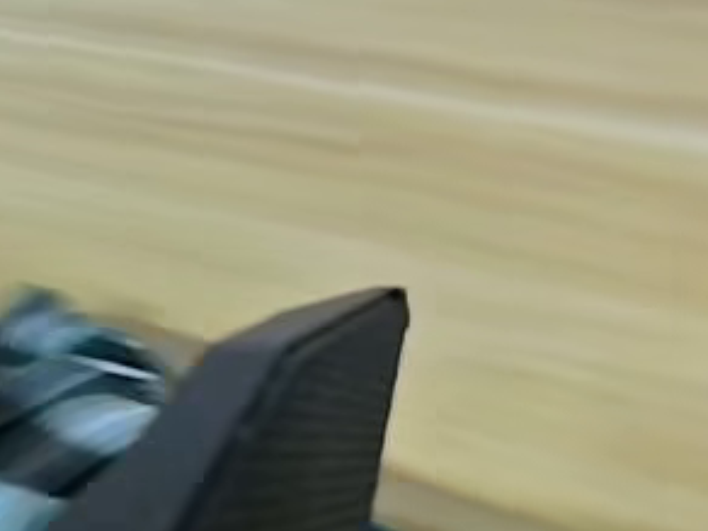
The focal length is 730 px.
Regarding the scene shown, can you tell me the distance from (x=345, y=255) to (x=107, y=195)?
0.295ft

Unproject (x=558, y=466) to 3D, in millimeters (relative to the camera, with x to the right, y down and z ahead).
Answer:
(47, 47, 166)

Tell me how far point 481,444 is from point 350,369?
0.325 feet

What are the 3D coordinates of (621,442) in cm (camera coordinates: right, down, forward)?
(6.2, 4.2, 16.5)

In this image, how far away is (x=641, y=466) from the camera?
15.9 centimetres

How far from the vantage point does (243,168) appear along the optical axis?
256 millimetres

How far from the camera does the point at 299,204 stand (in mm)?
239

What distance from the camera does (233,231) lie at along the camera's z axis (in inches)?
9.43

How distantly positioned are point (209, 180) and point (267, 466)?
0.647 ft

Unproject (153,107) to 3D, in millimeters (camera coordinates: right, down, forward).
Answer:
(-70, -57, 288)

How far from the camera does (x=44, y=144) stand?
29.0cm

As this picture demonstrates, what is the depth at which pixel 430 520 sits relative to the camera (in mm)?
168

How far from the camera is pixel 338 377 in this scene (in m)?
0.083

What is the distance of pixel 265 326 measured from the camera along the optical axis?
0.083 metres

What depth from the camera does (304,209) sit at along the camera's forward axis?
23.8 centimetres
